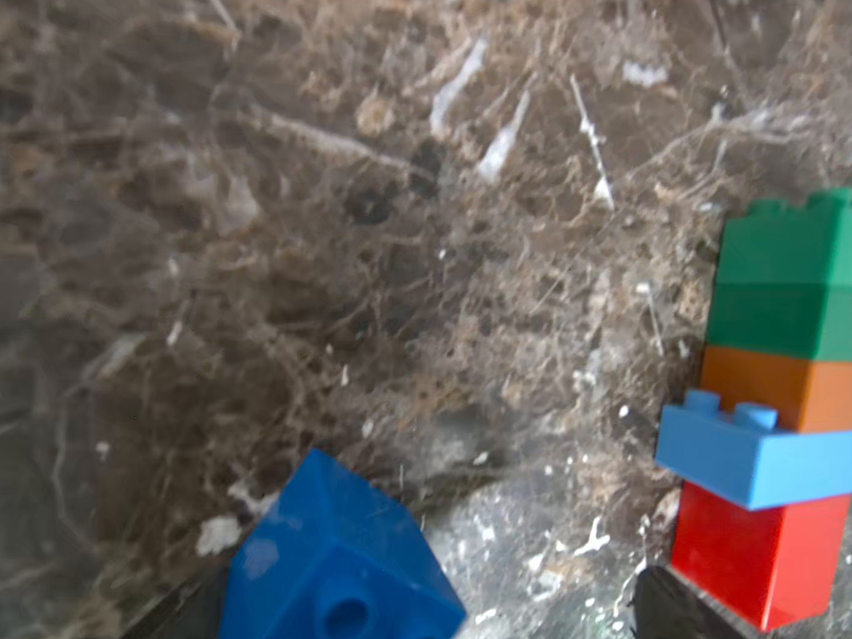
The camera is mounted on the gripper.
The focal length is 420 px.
[request] How far is it from the fingertips to the dark blue square brick at (334, 594)? No need to be exact.
[reply] 39 millimetres
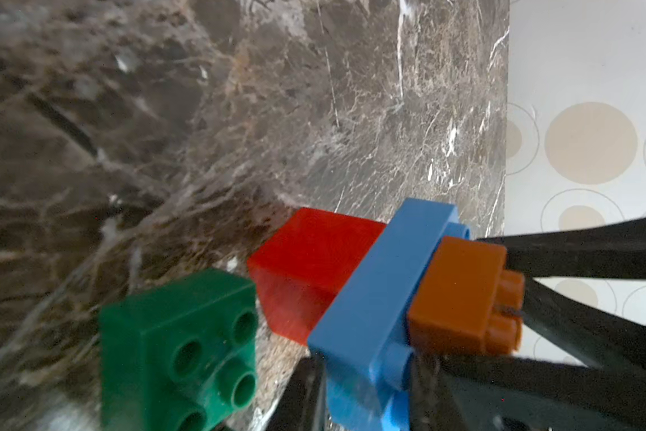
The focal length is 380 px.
[request] How far is it from the fingertips to the blue brick at (377, 291)? No need to be exact.
[reply] 19 millimetres
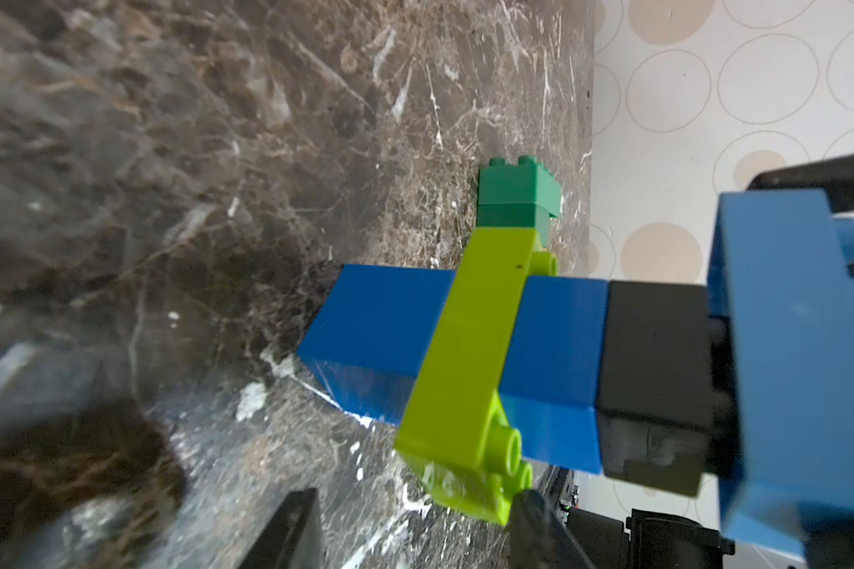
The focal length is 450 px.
[request] How far is it from the fingertips to the lime green brick at (469, 359)? No need to be exact.
[reply] 33 millimetres
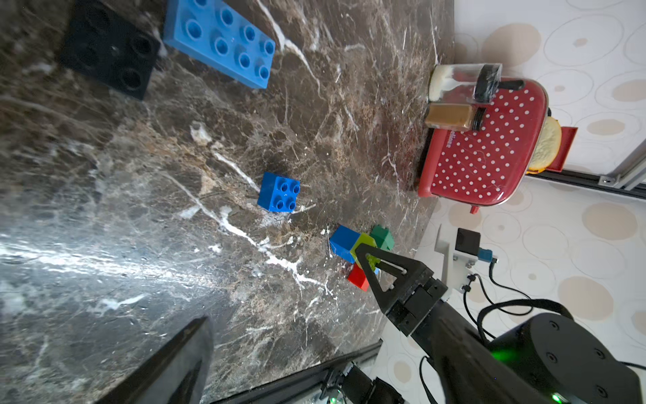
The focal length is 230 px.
[request] How far is it from the fingertips to the black square four-stud brick at (108, 48)? No need to be exact.
[reply] 154 millimetres
